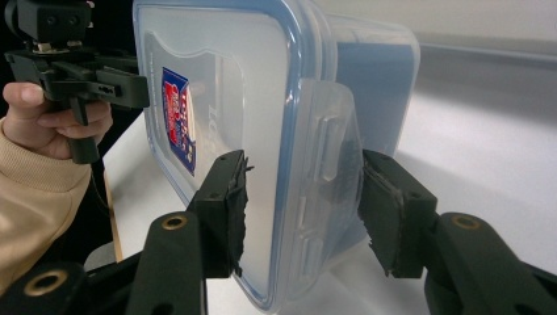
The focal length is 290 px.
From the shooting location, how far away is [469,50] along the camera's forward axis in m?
0.182

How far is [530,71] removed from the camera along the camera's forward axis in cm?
15.7

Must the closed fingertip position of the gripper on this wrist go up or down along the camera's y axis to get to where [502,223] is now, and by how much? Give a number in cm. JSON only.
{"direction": "down", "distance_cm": 2.4}

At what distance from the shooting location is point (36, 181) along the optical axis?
0.296 m

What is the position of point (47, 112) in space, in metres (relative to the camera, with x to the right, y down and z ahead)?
(-0.204, -0.040, 0.251)

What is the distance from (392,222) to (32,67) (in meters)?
0.270

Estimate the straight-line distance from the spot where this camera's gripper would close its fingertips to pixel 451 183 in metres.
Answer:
0.094

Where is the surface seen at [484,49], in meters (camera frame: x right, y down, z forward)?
(0.126, -0.066, 0.173)

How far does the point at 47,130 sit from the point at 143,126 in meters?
0.193

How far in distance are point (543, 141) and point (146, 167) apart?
15.35 inches

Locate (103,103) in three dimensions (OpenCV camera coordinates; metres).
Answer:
(-0.164, -0.051, 0.267)

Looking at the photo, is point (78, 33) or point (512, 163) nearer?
point (512, 163)

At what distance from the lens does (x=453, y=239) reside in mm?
62

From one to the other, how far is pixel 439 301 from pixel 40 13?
31.0 centimetres

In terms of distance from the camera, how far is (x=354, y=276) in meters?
0.159

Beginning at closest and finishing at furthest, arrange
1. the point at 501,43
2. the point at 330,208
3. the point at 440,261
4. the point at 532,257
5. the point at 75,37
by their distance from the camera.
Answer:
the point at 440,261 → the point at 330,208 → the point at 532,257 → the point at 501,43 → the point at 75,37

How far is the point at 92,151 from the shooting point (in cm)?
28.7

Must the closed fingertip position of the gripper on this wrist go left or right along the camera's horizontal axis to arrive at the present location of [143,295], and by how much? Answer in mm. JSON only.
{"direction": "left", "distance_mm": 31}

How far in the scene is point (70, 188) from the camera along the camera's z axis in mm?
325

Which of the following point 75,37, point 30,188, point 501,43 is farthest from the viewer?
point 30,188

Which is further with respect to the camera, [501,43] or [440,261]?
[501,43]

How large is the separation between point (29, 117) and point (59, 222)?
14.5 cm

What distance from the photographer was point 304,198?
0.281 ft

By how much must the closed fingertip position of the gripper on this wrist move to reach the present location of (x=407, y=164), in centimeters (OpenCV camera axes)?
(7.0, -0.2, 5.9)

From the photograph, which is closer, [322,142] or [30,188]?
[322,142]

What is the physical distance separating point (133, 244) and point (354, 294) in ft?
0.826

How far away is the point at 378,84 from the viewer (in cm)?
9.4
